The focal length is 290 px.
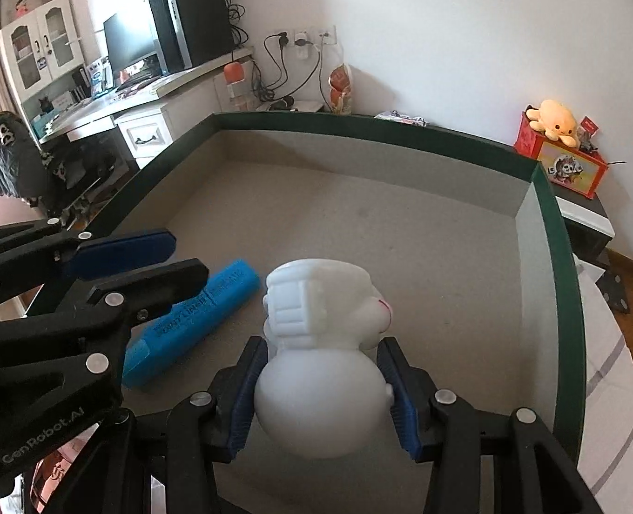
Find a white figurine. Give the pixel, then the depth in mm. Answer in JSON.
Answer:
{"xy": [326, 350], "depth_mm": 83}

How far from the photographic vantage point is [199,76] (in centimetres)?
79.3

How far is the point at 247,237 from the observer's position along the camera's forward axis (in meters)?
0.194

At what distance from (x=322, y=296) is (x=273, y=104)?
1137 millimetres

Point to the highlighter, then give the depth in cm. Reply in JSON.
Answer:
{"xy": [196, 321], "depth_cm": 13.8}

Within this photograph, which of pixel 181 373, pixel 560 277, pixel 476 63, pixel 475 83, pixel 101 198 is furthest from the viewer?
pixel 101 198

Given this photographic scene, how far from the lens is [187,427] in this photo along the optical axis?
0.059m

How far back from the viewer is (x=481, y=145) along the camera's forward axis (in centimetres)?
16.2

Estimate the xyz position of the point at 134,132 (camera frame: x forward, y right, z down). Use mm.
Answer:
(805, -649, -455)

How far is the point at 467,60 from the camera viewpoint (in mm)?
721

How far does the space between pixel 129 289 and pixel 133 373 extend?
0.065 meters

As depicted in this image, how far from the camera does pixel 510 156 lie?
0.513 ft

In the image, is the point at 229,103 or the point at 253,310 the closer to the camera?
the point at 253,310

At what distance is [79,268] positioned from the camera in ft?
0.305

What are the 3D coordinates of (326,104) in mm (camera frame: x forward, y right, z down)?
(1062, 41, -628)

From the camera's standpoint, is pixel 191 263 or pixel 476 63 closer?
pixel 191 263

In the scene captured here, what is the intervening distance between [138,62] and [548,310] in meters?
1.653

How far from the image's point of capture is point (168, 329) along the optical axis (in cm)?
13.1

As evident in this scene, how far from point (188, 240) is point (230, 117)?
0.380 ft
